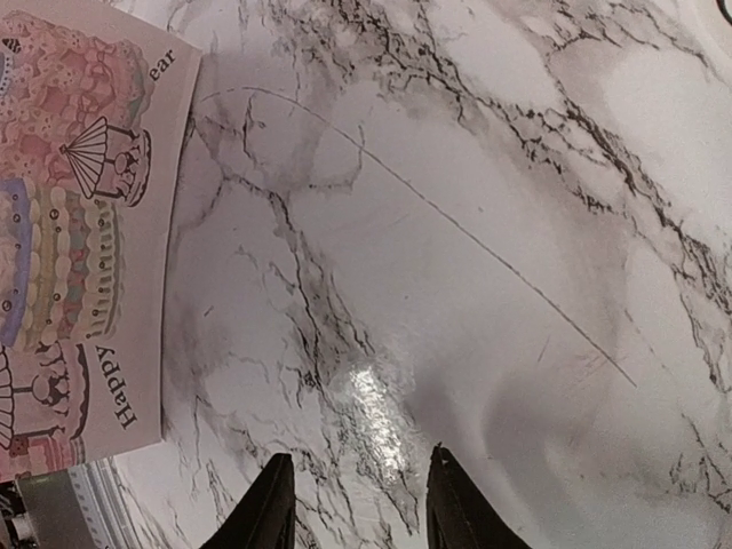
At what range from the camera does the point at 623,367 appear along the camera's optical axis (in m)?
0.090

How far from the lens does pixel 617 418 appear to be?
0.292 ft

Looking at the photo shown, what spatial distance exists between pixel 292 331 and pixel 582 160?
0.367ft

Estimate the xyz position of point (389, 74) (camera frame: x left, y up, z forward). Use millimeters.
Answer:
(-12, 69, 127)

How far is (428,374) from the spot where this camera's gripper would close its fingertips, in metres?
0.037

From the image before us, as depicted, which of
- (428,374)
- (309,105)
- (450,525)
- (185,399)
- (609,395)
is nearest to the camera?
(450,525)

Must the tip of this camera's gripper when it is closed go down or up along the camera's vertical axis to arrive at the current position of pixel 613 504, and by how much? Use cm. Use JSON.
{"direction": "down", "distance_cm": 1.8}

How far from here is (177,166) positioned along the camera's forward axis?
17.7cm

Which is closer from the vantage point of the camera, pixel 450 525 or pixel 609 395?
pixel 450 525

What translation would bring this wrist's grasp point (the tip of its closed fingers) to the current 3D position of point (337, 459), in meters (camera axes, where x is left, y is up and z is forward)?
(0.008, -0.015, 0.037)

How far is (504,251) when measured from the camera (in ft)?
0.354

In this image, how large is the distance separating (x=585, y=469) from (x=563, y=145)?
0.311 feet

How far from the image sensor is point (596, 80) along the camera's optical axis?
9.4 centimetres

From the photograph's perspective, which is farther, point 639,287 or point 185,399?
point 185,399

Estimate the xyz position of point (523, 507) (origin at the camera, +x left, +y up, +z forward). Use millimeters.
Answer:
(-51, -72, 99)

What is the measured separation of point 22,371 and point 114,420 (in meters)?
0.053

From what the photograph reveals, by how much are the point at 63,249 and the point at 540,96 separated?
181mm

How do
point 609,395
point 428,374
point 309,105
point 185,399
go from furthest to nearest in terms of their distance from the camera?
1. point 185,399
2. point 309,105
3. point 428,374
4. point 609,395

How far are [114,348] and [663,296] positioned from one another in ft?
0.678

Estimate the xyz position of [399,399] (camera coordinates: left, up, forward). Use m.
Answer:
(-0.014, -0.041, 0.121)

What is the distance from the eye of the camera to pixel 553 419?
0.322 ft

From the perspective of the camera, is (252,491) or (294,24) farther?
(294,24)

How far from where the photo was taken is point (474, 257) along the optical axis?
0.367 feet

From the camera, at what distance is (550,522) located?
9.5 centimetres

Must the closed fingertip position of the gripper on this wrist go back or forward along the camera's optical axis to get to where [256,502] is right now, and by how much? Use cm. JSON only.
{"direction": "back", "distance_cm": 2.5}

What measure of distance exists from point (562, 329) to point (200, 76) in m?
0.199

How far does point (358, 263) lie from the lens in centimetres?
13.0
